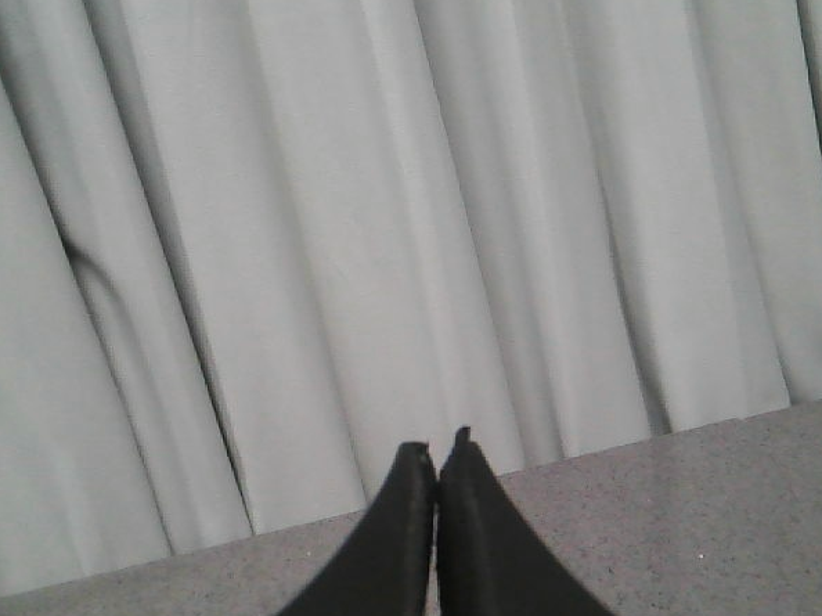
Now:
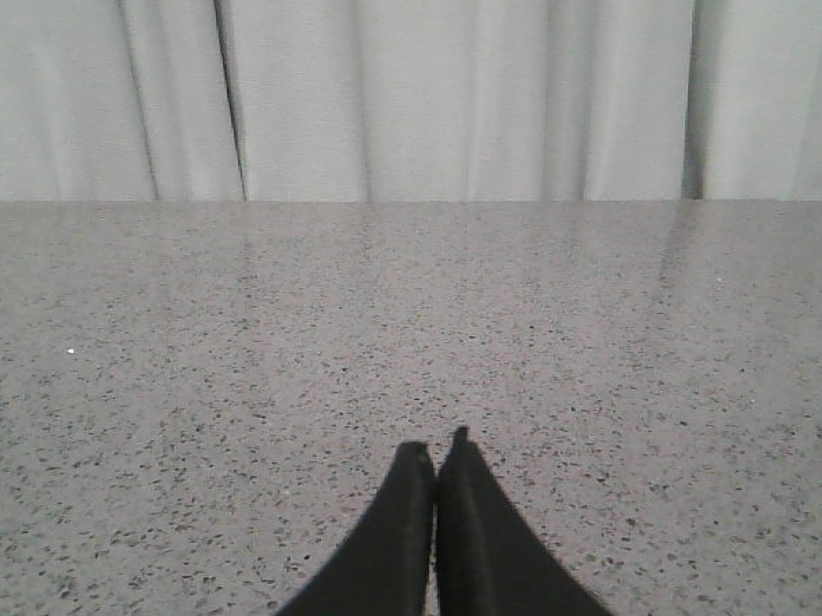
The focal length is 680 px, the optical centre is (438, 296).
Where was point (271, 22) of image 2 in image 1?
[256, 380]
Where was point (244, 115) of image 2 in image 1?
[242, 461]
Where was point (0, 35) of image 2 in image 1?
[16, 447]
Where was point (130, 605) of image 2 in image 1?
out of view
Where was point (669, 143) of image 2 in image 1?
[626, 388]
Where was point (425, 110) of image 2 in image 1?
[403, 411]
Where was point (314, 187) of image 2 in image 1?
[315, 505]
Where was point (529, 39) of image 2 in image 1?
[480, 338]
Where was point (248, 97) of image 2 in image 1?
[244, 445]
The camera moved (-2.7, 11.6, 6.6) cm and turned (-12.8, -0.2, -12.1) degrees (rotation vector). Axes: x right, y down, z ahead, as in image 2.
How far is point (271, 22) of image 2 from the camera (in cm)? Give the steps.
In image 1: (256, 380)
Lens distortion: small
Without the rotation = (256, 380) rotated by (12.8, 0.2, 12.1) degrees = (260, 189)
Parallax in y = 189 - 22 = 167 px
Pixels from centre = 189 - 296 = -107 px
Depth = (focal length · move down - pixels from centre · move ahead) / parallax = (680 · 11.6 - (-107) · 6.6) / 167 = (7888 - (-706.2)) / 167 = 8594.2 / 167 = 51.5 cm
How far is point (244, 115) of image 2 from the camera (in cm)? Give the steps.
In image 1: (242, 461)
Lens distortion: small
Without the rotation = (242, 461) rotated by (12.8, 0.2, 12.1) degrees = (235, 264)
Parallax in y = 264 - 115 = 149 px
Pixels from centre = 264 - 296 = -32 px
Depth = (focal length · move down - pixels from centre · move ahead) / parallax = (680 · 11.6 - (-32) · 6.6) / 149 = (7888 - (-211.2)) / 149 = 8099.2 / 149 = 54.4 cm
